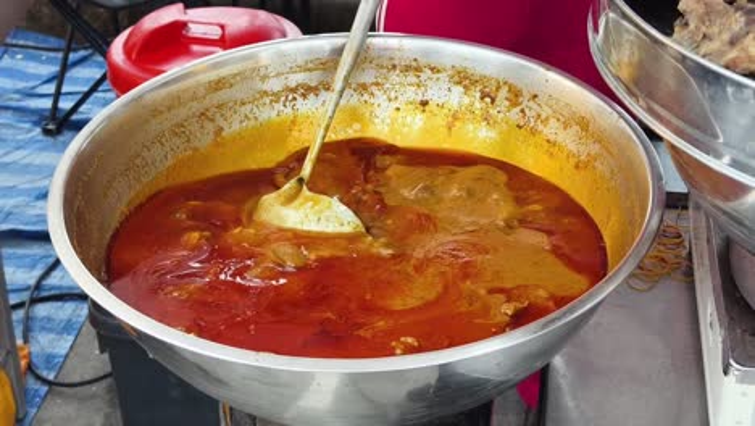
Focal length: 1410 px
[request] Checking: how far is the food in metal bowl at pixel (376,279) from my camera right now, in m? Digits only.
[reply] 1.37
[request] In this picture, how far from the camera is the metal pot rim at pixel (342,363), in m? Digits only.
[reply] 1.11
[request] How long do you think the food in metal bowl at pixel (376,279) is, in m? Digits only.
[reply] 0.49
